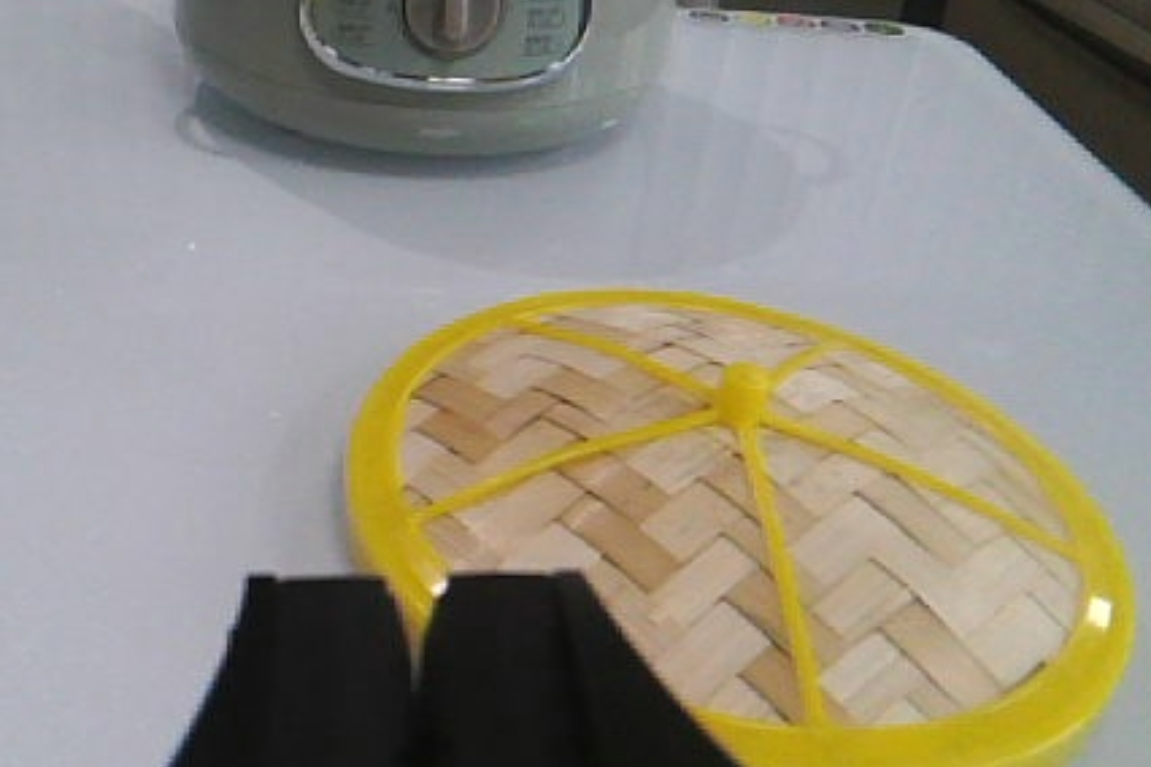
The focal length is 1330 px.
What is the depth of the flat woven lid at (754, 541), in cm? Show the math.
Real size ≈ 21.7 cm
Opposite edges: (386, 371), (1104, 704)
Size in the image = sqrt((1104 - 386)^2 + (704 - 371)^2) = 791 px
Distance = focal length * real size / size in the image = 1330 * 21.7 / 791 = 36.5 cm
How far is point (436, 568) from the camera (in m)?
0.344
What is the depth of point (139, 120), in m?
0.640
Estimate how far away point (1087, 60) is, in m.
1.363
